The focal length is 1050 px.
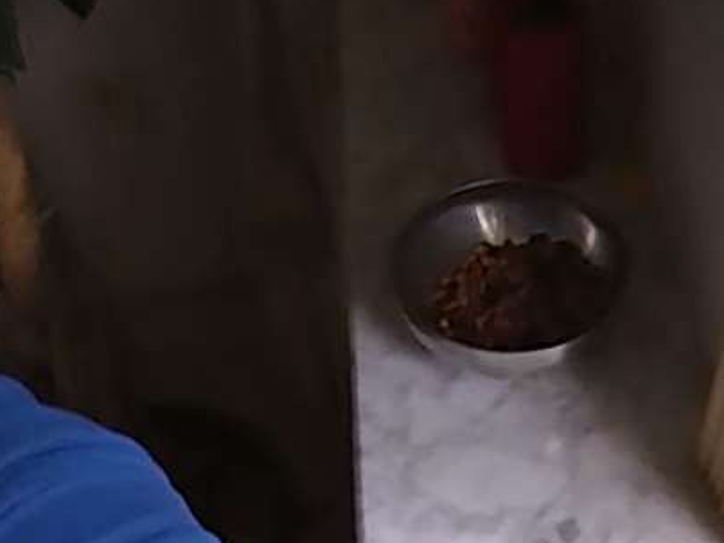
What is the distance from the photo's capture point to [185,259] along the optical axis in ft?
4.82

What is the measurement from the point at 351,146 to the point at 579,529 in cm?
32.2

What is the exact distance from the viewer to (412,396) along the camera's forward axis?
1.611 feet

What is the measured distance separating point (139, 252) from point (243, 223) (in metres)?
0.17

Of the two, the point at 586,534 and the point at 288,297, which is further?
the point at 288,297

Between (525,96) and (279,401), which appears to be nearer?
(525,96)

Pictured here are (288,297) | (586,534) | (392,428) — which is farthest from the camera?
(288,297)

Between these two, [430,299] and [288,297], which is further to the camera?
[288,297]

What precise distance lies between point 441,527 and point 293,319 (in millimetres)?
1034

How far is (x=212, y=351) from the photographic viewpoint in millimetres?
1543

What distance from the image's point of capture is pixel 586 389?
0.48 meters

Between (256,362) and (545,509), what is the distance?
1110 millimetres

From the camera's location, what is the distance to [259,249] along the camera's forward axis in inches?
55.94

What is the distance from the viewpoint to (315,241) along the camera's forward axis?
1.37 m

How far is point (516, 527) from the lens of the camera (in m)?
0.44

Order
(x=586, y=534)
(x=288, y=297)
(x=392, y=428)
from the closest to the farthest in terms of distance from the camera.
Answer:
(x=586, y=534), (x=392, y=428), (x=288, y=297)

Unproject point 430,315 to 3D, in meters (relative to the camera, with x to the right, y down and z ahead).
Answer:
(0.033, 0.021, 0.498)

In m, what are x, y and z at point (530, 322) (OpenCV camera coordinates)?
(0.079, 0.024, 0.485)

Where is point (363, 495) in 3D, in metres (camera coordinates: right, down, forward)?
(0.001, 0.099, 0.461)

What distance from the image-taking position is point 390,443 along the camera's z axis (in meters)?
0.47

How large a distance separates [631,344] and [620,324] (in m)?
0.01

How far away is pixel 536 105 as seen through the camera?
63.0cm
